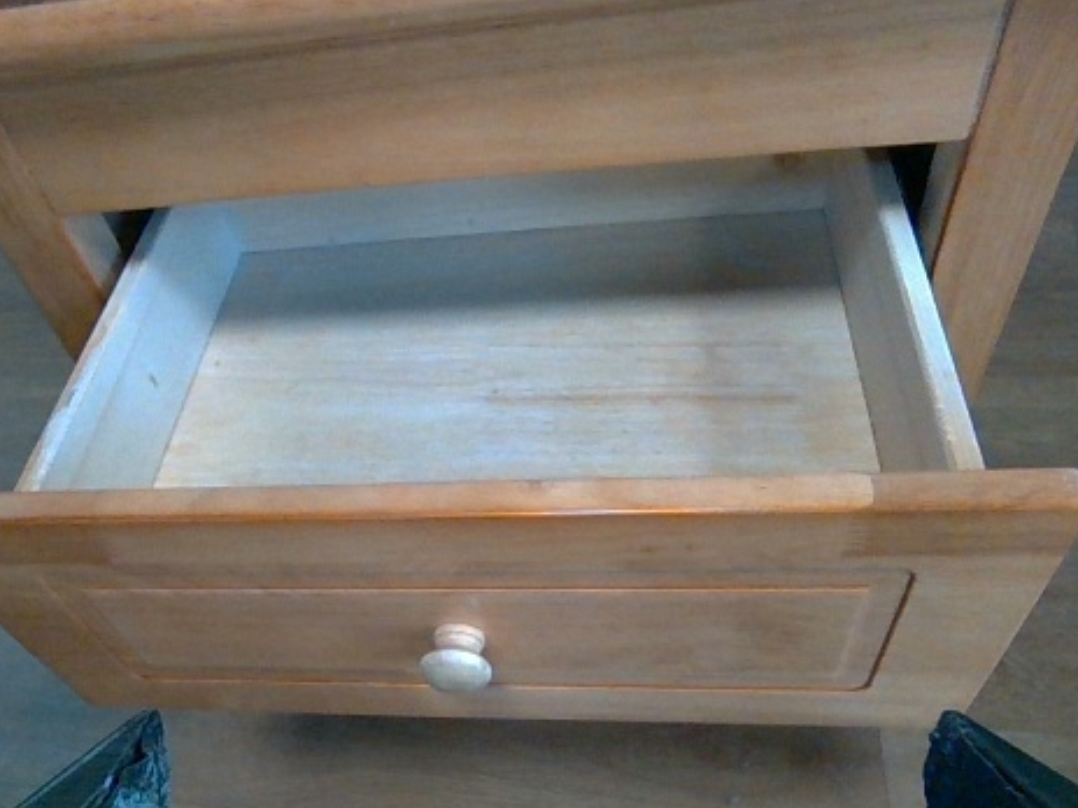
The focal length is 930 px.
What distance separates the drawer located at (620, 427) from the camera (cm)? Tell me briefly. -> The estimated depth of the drawer located at (620, 427) from the camera is 42.2cm.
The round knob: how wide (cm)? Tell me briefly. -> The estimated width of the round knob is 2.1cm.
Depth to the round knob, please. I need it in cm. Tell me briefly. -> Looking through the camera, the round knob is about 31.6cm away.
